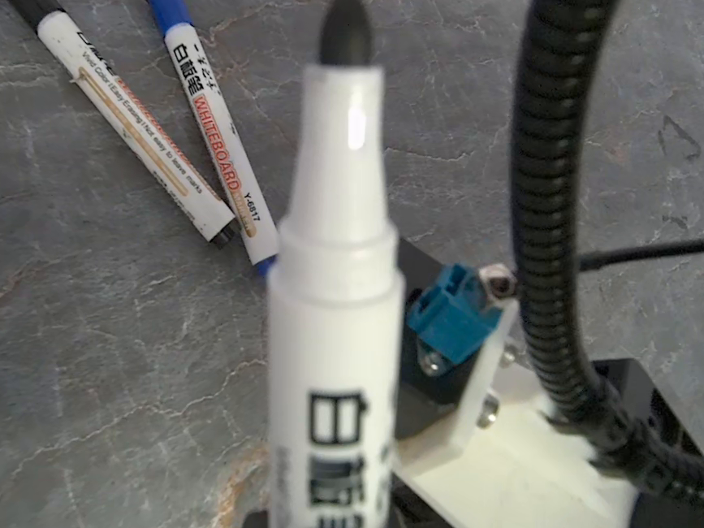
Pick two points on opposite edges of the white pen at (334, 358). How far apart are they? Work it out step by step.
Actual size ≈ 1.3 cm
Edges: (268, 358), (398, 359)
Size in pixels = sqrt((398 - 268)^2 + (359 - 358)^2) = 130 px
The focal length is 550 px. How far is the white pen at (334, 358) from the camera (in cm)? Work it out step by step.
Distance from the camera = focal length * actual size / size in pixels = 550 * 1.3 / 130 = 5.5 cm
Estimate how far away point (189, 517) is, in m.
0.194
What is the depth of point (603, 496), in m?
0.132
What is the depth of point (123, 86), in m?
0.212
